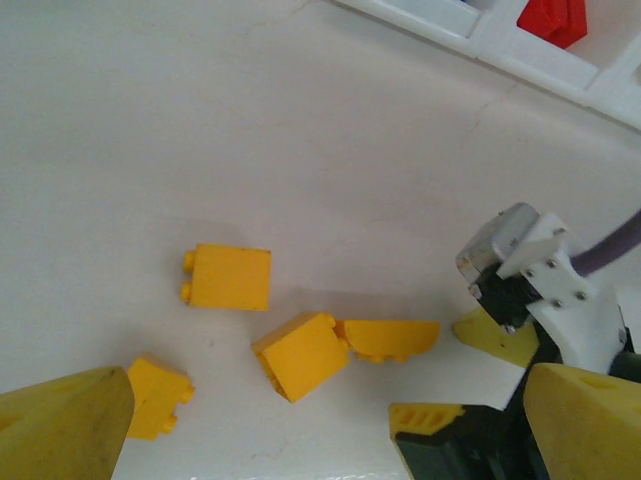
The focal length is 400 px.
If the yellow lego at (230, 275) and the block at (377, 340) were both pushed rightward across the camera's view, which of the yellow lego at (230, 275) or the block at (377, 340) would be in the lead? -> The block
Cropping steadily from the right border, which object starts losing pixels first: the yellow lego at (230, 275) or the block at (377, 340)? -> The block
